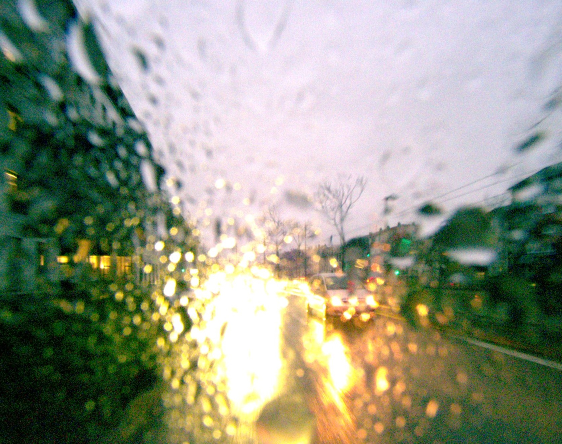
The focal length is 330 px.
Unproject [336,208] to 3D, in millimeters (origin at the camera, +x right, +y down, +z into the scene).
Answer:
(3460, -787, 21975)

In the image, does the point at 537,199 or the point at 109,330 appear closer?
the point at 109,330

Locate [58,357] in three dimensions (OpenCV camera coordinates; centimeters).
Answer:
(-381, 228, 509)

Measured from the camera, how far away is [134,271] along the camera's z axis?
40639 mm

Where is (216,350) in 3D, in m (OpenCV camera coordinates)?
(-1.51, 2.96, 7.17)

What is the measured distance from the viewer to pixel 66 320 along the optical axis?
8899 millimetres

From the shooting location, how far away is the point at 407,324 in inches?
391

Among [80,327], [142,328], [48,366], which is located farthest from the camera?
[142,328]

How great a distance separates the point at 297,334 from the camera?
8.74 meters

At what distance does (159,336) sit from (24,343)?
3285mm

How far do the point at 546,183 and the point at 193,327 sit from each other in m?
53.5

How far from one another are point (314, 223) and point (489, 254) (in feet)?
150

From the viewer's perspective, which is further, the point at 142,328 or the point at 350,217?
the point at 350,217

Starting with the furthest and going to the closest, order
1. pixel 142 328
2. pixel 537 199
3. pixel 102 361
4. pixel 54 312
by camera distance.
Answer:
pixel 537 199, pixel 54 312, pixel 142 328, pixel 102 361

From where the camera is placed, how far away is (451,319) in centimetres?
939

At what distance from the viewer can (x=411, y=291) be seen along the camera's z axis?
11740 mm

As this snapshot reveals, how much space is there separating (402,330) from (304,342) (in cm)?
317

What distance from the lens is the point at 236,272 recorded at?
52.0 ft

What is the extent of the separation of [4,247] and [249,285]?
1258 centimetres

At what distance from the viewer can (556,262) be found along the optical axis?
1915 cm

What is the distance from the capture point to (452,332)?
8346 mm

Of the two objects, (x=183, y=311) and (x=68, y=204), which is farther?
(x=183, y=311)

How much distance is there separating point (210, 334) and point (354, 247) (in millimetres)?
40407
